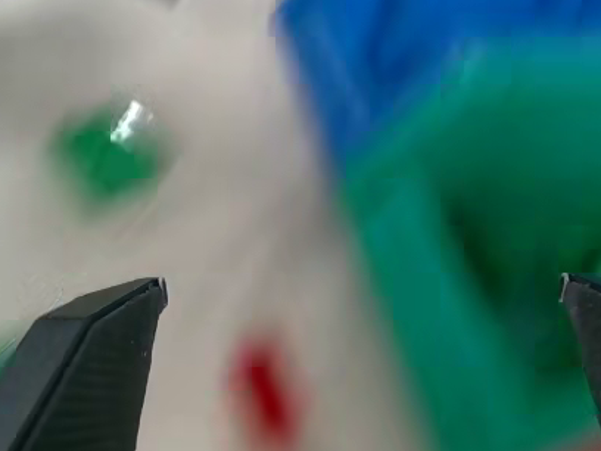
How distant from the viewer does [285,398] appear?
7.91 inches

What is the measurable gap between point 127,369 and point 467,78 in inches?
5.20

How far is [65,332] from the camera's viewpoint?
0.07 metres

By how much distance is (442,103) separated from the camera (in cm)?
18.0

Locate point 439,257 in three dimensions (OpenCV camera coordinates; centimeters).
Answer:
(4.4, 1.0, 18.0)

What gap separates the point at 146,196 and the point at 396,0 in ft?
0.51

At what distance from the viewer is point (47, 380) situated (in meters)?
0.06

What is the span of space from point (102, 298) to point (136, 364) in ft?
0.04

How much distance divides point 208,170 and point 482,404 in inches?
6.94

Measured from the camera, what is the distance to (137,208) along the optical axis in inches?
10.01

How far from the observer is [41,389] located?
0.06 meters

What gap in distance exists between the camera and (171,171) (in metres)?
0.28

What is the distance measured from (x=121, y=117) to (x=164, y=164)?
38 mm

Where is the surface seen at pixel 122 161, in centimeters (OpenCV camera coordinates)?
(-7.4, -2.7, 25.0)

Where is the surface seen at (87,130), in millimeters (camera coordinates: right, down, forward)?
(-91, -41, 257)

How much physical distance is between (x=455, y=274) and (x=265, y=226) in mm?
108

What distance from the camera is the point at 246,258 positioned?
250 millimetres

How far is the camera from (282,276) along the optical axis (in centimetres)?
24.3
